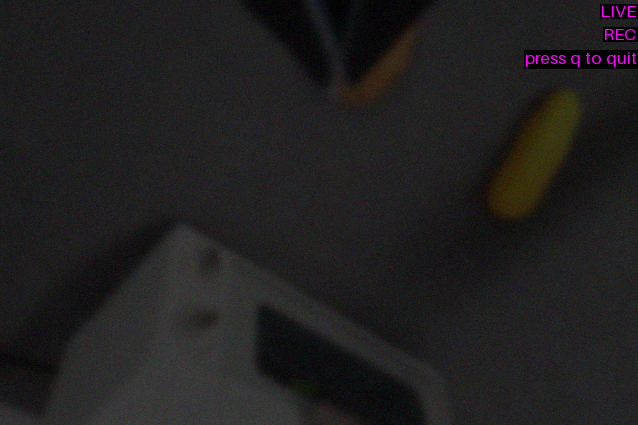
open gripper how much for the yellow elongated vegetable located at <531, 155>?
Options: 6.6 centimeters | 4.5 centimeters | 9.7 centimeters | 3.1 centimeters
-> 4.5 centimeters
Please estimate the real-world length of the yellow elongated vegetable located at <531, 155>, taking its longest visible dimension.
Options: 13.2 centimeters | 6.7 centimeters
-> 13.2 centimeters
